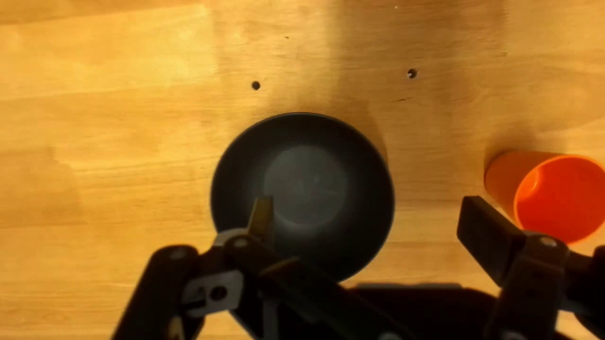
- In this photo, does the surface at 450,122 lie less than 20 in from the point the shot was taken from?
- Yes.
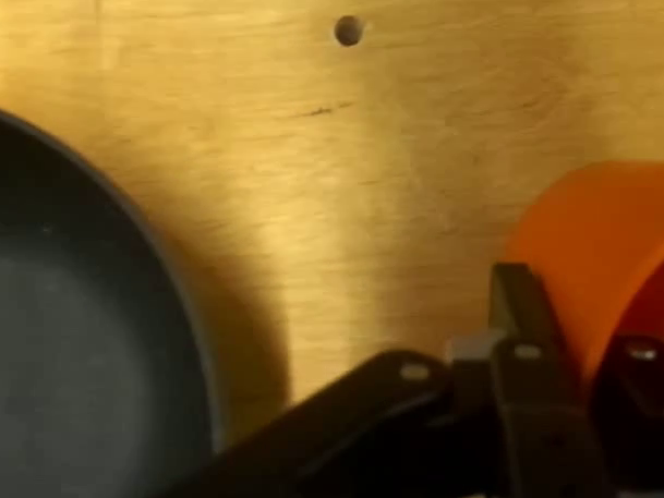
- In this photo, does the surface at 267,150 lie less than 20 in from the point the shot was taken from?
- Yes.
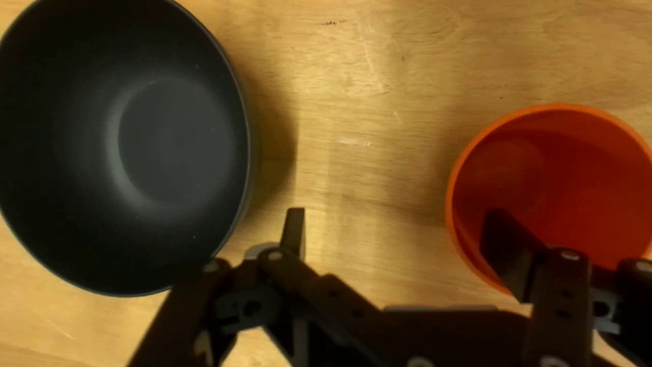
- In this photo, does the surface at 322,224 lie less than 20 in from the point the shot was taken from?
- Yes.
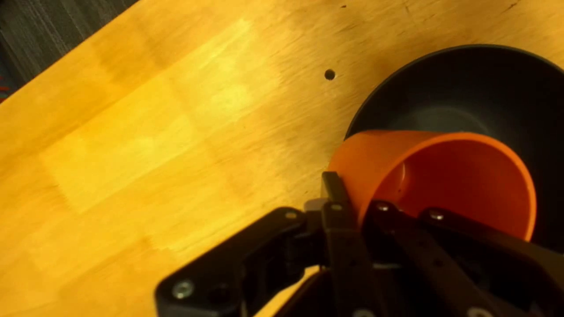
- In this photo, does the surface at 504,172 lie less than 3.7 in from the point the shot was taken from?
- No.
